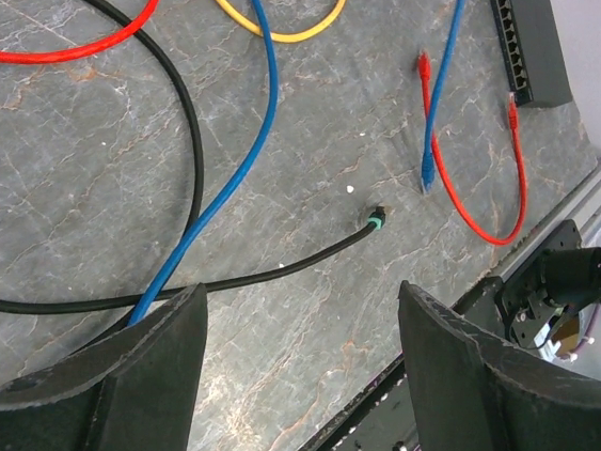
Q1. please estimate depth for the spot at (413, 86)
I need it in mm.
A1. 469 millimetres

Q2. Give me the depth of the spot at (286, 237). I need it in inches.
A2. 14.1 inches

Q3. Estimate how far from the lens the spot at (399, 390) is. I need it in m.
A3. 0.397 metres

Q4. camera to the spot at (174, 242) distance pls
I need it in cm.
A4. 31.1 centimetres

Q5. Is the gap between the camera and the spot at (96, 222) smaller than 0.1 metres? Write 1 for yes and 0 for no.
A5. 0

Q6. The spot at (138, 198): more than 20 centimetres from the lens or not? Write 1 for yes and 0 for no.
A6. 1

